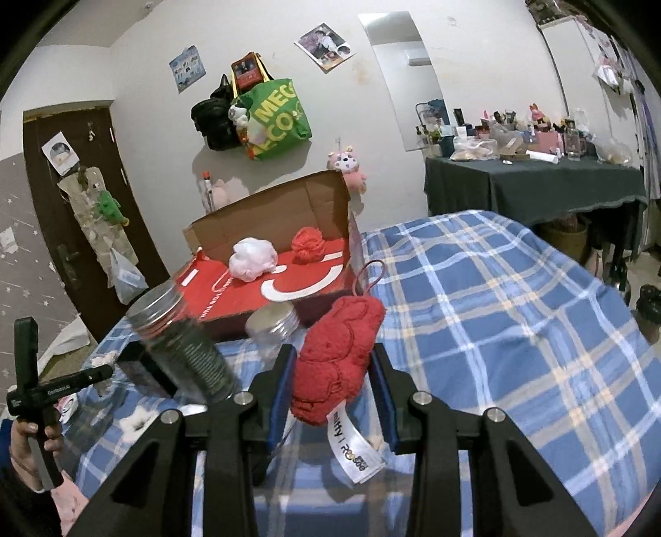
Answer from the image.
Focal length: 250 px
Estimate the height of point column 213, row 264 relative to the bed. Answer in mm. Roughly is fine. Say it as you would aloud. thirty-one millimetres
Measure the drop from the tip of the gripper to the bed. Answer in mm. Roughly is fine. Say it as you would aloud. seventy-eight millimetres
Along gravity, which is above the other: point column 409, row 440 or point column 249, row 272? point column 409, row 440
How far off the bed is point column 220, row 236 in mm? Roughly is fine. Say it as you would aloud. eighty-two millimetres
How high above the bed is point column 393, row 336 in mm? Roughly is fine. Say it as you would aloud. zero millimetres
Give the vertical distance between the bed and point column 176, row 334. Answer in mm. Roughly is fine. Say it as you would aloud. ninety-two millimetres
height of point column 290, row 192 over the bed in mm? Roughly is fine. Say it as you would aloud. one hundred eighteen millimetres
